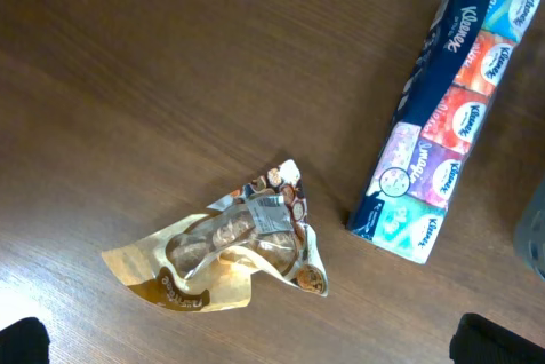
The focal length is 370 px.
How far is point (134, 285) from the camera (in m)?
0.353
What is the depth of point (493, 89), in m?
0.329
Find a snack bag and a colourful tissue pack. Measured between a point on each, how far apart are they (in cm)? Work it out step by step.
Snack bag: at (189, 267), depth ≈ 35.8 cm
Colourful tissue pack: at (478, 26), depth ≈ 32.5 cm
Gap across the image ≈ 34.0 cm
Depth gap = 35.8 - 32.5 = 3.3 cm
Total distance = sqrt(gap across the image^2 + depth gap^2) = sqrt(34.0^2 + 3.3^2) = 34.2 cm
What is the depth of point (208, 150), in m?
0.400
